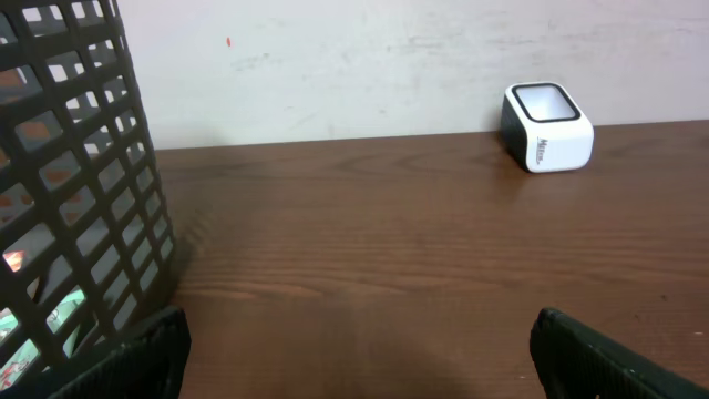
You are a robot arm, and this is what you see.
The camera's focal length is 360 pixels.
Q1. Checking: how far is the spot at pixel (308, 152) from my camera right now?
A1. 58.4 centimetres

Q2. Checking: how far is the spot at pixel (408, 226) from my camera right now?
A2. 40.4 centimetres

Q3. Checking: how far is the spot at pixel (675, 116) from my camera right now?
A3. 58.4 centimetres

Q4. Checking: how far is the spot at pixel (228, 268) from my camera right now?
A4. 36.6 centimetres

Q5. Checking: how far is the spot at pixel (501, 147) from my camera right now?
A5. 54.9 centimetres

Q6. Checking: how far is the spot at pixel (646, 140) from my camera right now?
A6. 54.1 centimetres

